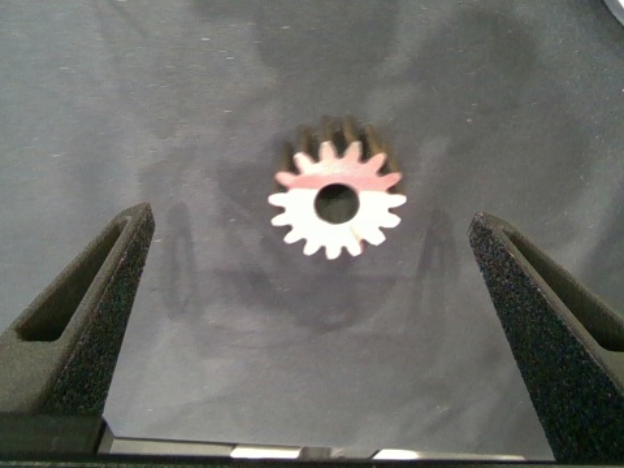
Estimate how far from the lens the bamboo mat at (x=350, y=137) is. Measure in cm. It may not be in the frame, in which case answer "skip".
skip
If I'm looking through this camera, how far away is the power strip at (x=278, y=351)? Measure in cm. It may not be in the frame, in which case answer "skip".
skip
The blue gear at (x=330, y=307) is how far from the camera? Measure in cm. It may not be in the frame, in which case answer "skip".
skip
Where in the image can you see a dark mat? It may not be in the frame, in which case answer "skip".
(x=16, y=117)
the depth at the small silver gear at (x=336, y=202)? Measure in cm. It may not be in the frame, in which case answer "skip".
14.0 cm
